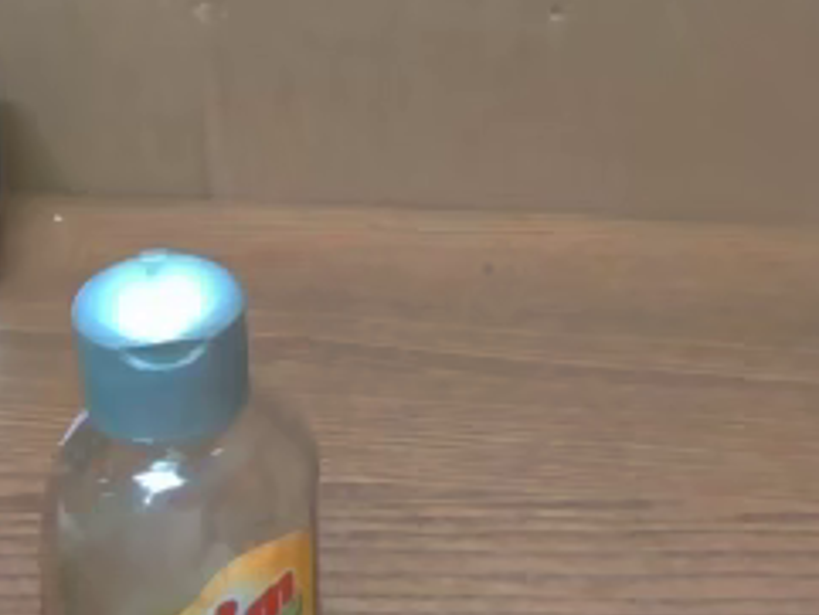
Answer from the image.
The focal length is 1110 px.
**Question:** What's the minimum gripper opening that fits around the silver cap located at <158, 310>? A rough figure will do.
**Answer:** 3 cm.

